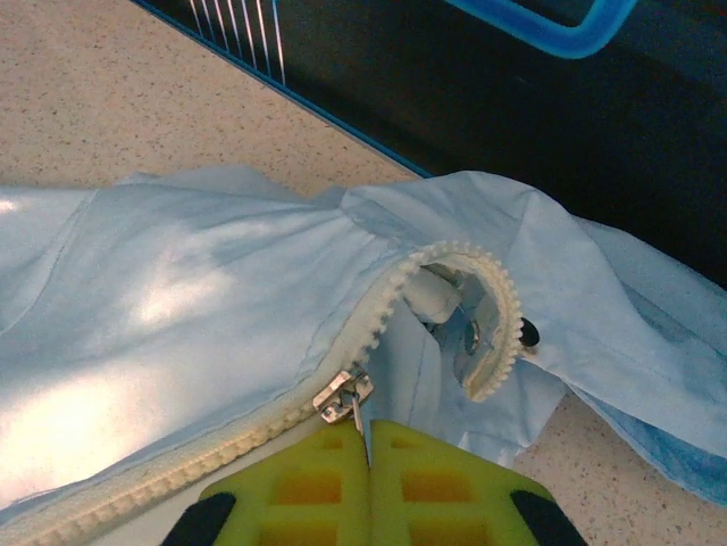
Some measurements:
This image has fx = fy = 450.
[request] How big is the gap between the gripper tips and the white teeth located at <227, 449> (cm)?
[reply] 3.0
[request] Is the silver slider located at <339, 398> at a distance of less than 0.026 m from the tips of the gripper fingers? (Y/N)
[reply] Y.
